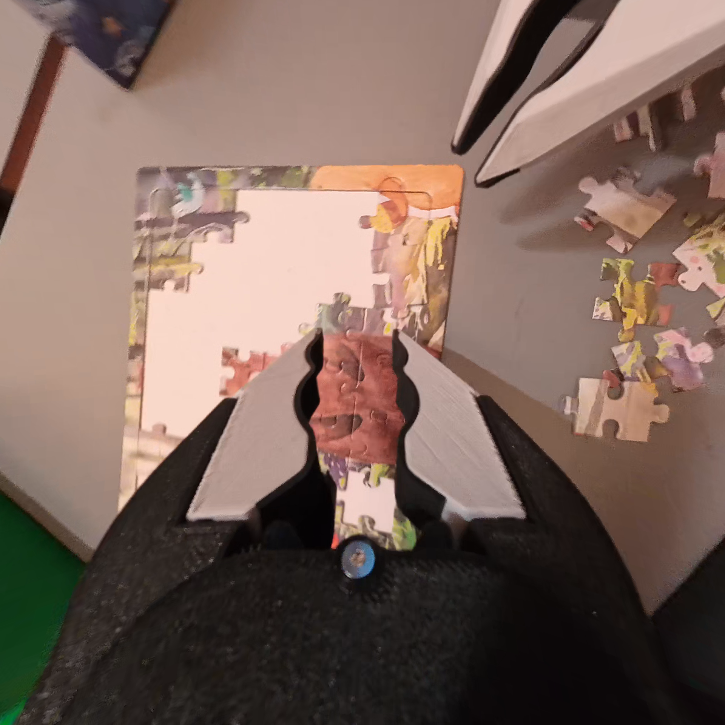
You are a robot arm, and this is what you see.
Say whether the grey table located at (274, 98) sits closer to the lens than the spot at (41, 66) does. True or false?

True.

